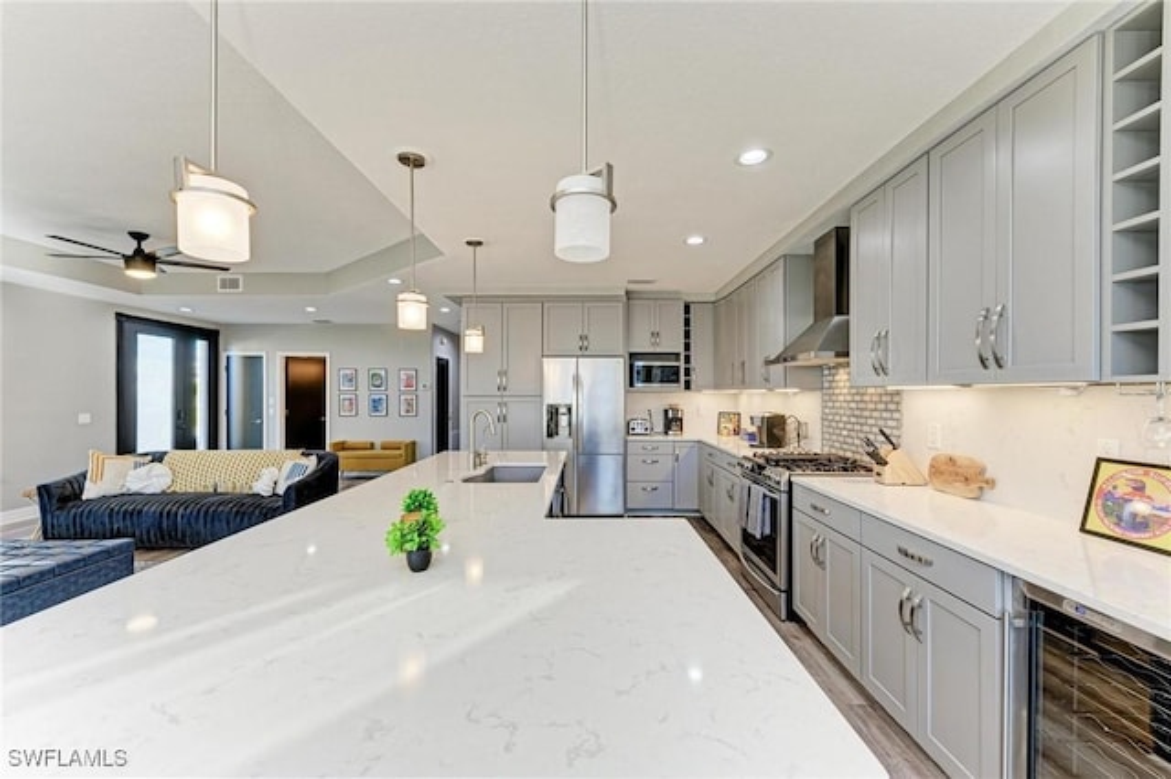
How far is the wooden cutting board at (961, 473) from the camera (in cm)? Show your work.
Opposite edges: (928, 467), (995, 484)
Real size ≈ 31.6 cm
Apparent size = √((995 - 928)² + (484 - 467)²) = 69 px
Focal length ≈ 500 px
Depth = focal length · real size / apparent size = 500 · 31.6 / 69 = 229.0 cm
